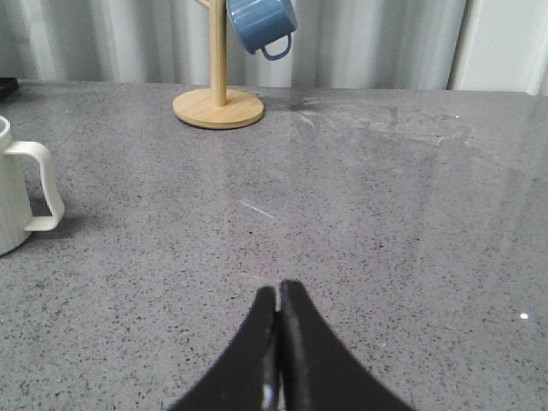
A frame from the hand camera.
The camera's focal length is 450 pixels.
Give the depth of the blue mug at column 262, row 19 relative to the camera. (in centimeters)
The blue mug at column 262, row 19 sits about 52.7 cm away.
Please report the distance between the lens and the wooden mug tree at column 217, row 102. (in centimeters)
61.6 cm or so.
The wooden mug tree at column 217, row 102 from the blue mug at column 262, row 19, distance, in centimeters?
13.4 cm
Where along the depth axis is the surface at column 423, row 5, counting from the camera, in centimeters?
Estimated at 69.5 cm.
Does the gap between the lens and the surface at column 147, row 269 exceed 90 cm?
no
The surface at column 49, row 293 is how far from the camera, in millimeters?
It's 327 mm away.
